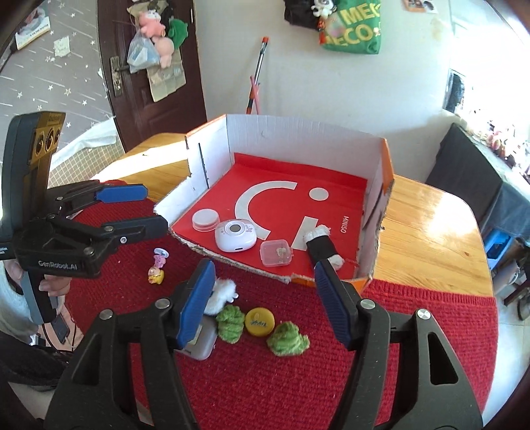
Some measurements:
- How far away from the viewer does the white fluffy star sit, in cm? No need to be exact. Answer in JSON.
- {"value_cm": 19}
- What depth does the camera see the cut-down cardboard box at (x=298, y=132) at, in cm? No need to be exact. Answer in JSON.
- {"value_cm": 29}
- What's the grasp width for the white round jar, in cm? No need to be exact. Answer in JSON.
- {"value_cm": 4}
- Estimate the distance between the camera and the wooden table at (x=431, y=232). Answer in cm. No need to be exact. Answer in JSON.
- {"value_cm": 25}
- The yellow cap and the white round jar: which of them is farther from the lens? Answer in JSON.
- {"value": "white round jar"}
